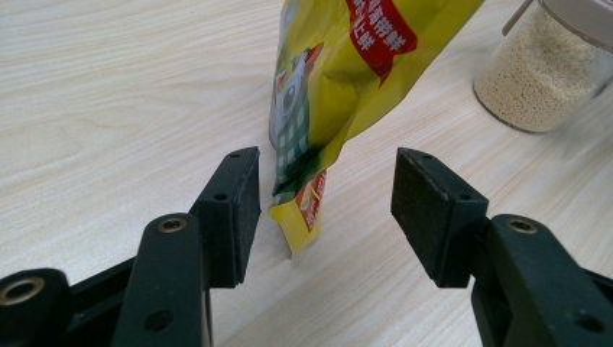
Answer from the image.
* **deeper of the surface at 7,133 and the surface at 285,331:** surface at 7,133
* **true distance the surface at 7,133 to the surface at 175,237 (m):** 0.168
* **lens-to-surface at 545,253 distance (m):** 0.062
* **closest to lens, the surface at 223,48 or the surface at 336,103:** surface at 336,103
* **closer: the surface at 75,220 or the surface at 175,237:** surface at 175,237
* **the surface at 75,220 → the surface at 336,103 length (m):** 0.140
